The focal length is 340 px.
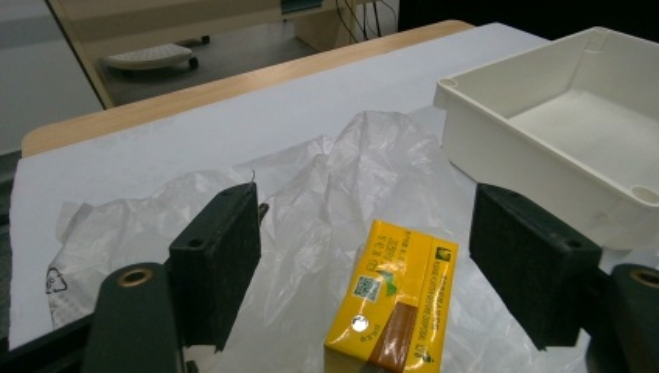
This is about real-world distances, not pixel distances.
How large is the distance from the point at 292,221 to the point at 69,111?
1381 millimetres

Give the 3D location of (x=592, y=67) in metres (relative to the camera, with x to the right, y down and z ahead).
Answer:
(0.347, -0.155, 0.437)

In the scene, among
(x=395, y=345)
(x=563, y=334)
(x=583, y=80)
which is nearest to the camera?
(x=563, y=334)

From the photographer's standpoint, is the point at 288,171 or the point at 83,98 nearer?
the point at 288,171

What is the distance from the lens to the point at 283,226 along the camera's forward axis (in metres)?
0.173

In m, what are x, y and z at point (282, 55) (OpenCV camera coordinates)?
(-0.259, -0.731, 1.881)

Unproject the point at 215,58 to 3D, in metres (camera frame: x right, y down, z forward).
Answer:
(-0.619, -0.698, 1.836)

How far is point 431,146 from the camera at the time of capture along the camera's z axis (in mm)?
277

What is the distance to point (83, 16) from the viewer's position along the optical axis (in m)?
1.096

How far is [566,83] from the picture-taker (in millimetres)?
448

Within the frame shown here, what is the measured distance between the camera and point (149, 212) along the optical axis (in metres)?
0.212

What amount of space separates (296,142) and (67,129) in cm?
29.3

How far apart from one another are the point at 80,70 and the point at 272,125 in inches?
44.21

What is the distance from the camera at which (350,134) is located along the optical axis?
0.227m

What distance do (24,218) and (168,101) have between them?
0.226 m

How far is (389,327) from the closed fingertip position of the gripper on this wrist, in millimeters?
46

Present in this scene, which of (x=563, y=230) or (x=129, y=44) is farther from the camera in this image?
(x=129, y=44)

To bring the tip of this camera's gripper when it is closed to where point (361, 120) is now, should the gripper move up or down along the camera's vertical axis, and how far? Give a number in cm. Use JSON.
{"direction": "up", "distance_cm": 5.4}

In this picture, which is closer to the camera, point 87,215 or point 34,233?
point 87,215

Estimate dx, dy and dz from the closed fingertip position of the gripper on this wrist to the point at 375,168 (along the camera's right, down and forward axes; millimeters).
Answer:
(24, -19, 134)

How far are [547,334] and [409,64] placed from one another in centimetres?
50.5

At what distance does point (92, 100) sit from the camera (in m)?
1.206

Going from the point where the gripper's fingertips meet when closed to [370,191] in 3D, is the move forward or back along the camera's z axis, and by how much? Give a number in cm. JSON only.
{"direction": "forward", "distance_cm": 12.0}

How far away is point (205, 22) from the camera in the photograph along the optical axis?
1.309m

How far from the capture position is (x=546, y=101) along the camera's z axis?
0.442m

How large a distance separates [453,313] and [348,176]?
0.121m

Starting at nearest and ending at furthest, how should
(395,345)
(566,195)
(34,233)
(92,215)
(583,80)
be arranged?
(395,345) → (92,215) → (566,195) → (34,233) → (583,80)
